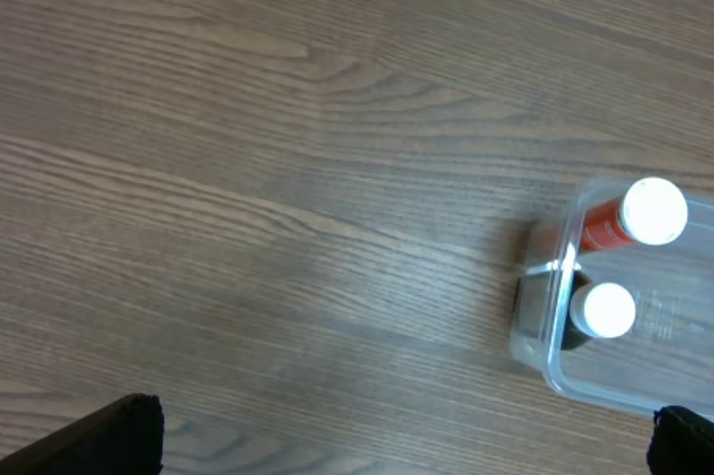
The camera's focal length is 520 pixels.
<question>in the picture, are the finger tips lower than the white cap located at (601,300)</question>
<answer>yes</answer>
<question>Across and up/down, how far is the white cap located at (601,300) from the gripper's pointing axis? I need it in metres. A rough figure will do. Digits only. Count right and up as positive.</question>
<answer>(0.11, -0.08)</answer>
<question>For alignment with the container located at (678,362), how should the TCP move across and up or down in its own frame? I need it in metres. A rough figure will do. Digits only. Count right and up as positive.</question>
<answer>(0.22, -0.19)</answer>
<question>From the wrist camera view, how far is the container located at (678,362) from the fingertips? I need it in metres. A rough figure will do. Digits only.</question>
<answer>0.38</answer>
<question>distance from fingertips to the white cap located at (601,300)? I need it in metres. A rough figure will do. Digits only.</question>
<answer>0.21</answer>
